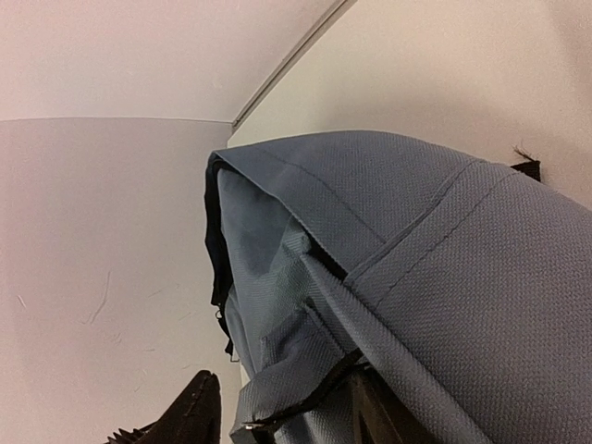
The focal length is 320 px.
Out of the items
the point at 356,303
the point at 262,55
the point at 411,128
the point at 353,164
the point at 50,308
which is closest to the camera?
the point at 356,303

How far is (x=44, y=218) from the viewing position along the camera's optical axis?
1.672 ft

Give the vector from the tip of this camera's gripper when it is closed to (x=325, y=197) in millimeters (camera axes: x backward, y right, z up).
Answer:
(-33, 12, 61)

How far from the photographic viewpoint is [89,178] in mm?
558

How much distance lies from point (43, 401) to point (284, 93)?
747 millimetres

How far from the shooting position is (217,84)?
0.51 metres

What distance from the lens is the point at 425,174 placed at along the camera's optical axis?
108mm

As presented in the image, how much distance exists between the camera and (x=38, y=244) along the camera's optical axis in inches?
19.63

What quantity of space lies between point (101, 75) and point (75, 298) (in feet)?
1.38

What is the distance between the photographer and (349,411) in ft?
0.30

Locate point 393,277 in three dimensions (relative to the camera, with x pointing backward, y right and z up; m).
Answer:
(-0.094, 0.032, -0.017)

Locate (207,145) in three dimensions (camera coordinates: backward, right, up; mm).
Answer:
(-672, -180, 169)

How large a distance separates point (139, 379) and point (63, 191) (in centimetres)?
41.6

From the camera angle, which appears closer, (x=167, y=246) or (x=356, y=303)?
(x=356, y=303)

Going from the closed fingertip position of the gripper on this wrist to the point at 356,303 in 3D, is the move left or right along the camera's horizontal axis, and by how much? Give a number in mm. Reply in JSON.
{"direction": "right", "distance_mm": 19}

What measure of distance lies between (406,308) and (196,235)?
0.60m

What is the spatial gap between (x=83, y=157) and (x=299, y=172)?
1.985 ft

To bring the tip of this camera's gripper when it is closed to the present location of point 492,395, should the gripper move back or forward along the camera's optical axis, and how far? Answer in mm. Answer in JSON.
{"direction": "back", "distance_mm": 33}

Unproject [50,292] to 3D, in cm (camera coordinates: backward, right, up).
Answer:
(-50.0, -47.4, -13.9)

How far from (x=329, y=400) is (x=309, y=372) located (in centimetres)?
1.2

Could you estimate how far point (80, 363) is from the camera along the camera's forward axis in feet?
1.67

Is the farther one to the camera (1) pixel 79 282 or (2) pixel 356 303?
(1) pixel 79 282

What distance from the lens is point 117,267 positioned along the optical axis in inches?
22.35

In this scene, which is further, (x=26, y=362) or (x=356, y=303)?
(x=26, y=362)

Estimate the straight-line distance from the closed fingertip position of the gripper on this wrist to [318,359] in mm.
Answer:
11

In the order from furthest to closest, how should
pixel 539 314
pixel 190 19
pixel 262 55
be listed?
pixel 262 55, pixel 190 19, pixel 539 314

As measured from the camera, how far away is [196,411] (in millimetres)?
70
